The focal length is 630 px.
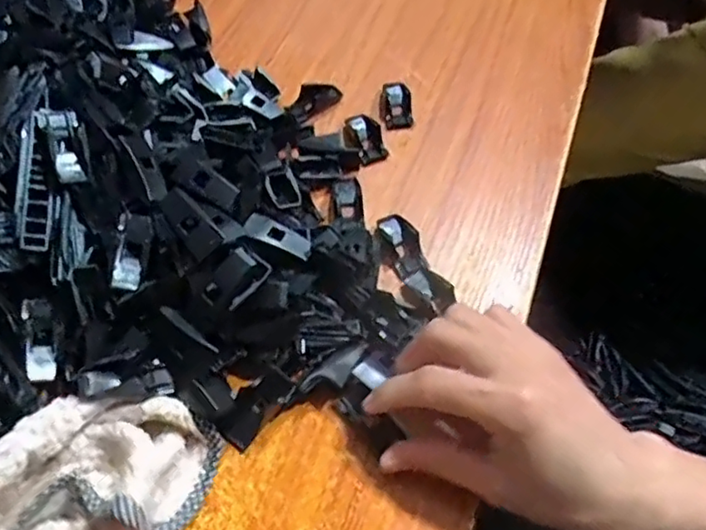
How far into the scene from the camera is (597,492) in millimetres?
255

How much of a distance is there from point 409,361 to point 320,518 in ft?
0.272

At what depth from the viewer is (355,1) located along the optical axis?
0.519 metres

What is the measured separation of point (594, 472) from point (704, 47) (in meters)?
0.514

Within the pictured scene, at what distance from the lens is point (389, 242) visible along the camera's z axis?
369 millimetres

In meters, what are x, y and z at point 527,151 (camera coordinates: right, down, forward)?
(0.116, -0.075, 0.416)

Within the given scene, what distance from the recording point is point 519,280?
359 mm

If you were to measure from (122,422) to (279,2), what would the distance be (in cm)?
37.0

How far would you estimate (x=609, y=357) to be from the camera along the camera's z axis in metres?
0.783

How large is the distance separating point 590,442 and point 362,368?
0.356 feet

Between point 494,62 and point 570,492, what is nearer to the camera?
point 570,492

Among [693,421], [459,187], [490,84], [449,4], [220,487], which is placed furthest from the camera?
[693,421]

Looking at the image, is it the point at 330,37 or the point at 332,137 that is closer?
the point at 332,137

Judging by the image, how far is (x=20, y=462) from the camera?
0.257m

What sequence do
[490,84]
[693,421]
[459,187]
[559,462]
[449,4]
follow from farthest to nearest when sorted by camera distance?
1. [693,421]
2. [449,4]
3. [490,84]
4. [459,187]
5. [559,462]

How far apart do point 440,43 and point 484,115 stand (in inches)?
3.38

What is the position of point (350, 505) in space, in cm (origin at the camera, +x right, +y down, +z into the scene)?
(-0.1, 11.2, 29.2)

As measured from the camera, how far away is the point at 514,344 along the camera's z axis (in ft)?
0.915

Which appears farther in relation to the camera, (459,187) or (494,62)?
(494,62)

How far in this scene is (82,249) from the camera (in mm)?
318

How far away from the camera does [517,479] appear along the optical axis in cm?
26.3

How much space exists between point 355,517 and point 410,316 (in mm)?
103

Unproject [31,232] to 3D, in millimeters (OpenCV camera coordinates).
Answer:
(-161, -16, 315)
